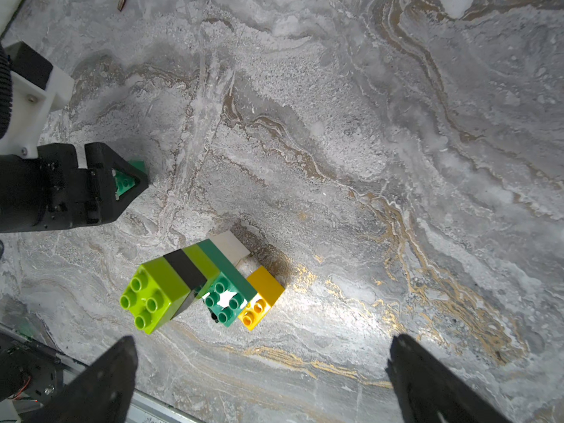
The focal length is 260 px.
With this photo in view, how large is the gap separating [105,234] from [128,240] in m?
0.041

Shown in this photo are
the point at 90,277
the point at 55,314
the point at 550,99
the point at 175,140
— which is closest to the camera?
the point at 550,99

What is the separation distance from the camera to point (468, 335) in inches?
8.37

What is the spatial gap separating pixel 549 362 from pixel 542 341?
0.58 inches

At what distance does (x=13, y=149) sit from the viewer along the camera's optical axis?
0.202 m

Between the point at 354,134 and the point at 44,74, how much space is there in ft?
0.905

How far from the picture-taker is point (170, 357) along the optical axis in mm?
312

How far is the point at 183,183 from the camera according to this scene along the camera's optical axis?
0.929 ft

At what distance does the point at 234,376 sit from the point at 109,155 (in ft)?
0.822

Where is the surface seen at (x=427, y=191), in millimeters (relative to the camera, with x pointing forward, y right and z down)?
(211, 114, -15)

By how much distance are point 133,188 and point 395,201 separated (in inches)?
10.49

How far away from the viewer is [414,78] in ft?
0.674

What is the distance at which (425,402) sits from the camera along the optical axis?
0.283ft

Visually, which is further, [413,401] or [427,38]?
[427,38]

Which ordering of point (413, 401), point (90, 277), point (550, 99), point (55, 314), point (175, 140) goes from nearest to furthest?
point (413, 401) → point (550, 99) → point (175, 140) → point (90, 277) → point (55, 314)

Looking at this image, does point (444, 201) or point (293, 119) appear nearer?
point (444, 201)

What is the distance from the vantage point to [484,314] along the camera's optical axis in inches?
8.18

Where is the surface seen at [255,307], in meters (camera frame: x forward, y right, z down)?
(0.224, -0.023, 0.076)

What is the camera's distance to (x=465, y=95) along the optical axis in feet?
0.645

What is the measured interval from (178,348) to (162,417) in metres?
0.095

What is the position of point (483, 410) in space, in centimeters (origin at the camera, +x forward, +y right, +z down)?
(6.6, 4.8, 4.4)

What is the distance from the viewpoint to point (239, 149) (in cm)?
25.8

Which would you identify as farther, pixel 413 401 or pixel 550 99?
pixel 550 99
